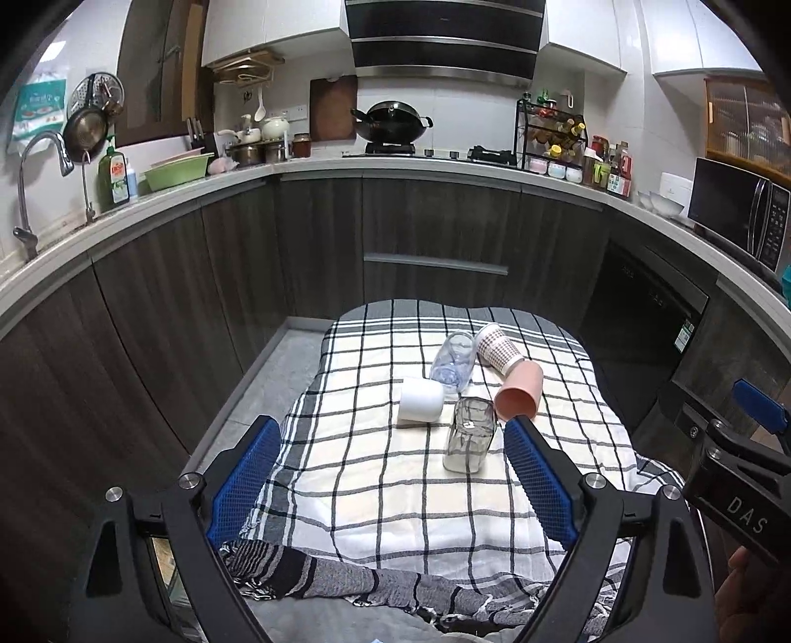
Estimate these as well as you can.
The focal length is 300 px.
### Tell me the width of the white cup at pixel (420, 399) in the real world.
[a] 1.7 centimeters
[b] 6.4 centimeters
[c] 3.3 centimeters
b

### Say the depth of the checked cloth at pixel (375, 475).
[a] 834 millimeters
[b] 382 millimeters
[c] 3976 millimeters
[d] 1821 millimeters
b

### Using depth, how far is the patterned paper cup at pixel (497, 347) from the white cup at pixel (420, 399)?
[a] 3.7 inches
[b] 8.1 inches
b

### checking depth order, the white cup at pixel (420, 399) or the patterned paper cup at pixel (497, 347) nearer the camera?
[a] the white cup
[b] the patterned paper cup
a

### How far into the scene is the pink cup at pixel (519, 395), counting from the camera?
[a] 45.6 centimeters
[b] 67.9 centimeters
a

